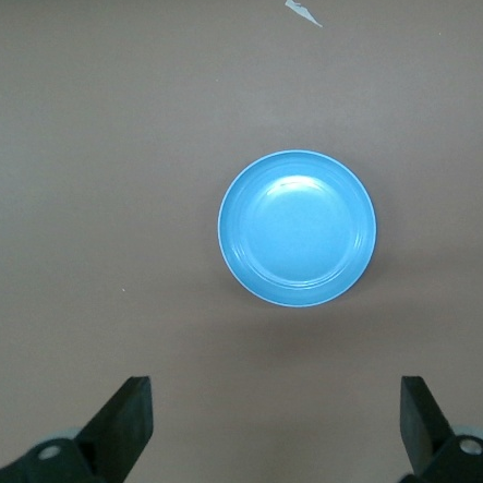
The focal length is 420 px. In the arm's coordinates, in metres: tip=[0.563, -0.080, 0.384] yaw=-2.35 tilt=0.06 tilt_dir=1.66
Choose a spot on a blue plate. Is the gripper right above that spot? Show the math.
Blue plate: at (297, 220)
Spot straight below the gripper: (308, 233)
Gap right in the picture ≈ -0.014 m
Gap up in the picture ≈ 0.017 m
Picture right, in the arm's axes = (cos(yaw), sin(yaw)) = (cos(-2.35), sin(-2.35)) = (-0.703, -0.711)
Picture up, in the arm's axes = (-sin(yaw), cos(yaw)) = (0.711, -0.703)
Move = gap right × picture right + gap up × picture up = -0.014 × (-0.703, -0.711) + 0.017 × (0.711, -0.703) = (0.022, -0.002) m
New position = tip + move = (0.563, -0.080) + (0.022, -0.002) = (0.585, -0.082) m
Distance to move = √(0.022² + (-0.002)²) = 0.022 m
Lined up (within 0.02 m)? 0.022 ≥ 0.02, so no
